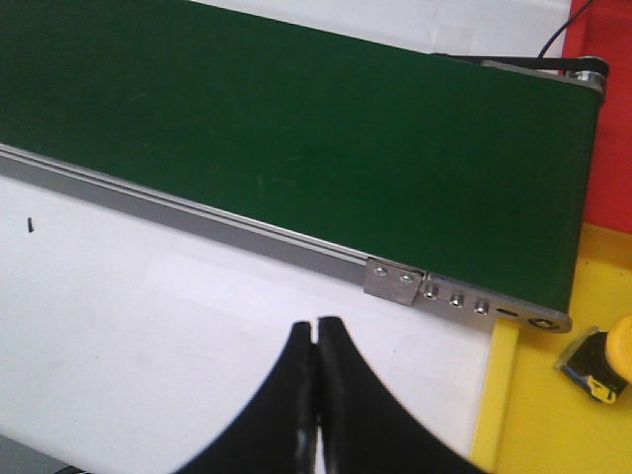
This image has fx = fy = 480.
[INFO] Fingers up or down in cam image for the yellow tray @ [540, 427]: Down.
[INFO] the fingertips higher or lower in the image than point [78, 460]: Higher.
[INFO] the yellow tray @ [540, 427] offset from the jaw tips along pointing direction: 142 mm.
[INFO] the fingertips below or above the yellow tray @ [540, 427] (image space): Above.
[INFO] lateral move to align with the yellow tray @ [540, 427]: Right: 136 mm.
